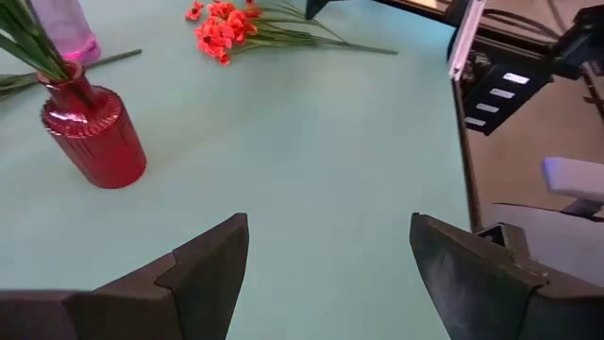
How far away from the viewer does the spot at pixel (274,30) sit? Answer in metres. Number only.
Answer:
0.466
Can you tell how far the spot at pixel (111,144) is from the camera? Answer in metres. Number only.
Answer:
0.260
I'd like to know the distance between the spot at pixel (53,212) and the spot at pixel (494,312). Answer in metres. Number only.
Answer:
0.350
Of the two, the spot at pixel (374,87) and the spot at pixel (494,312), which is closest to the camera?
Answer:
spot at pixel (494,312)
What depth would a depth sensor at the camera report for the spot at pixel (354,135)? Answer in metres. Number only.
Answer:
0.404
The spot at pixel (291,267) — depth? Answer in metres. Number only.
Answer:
0.297
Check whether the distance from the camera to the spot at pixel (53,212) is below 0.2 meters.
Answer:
no
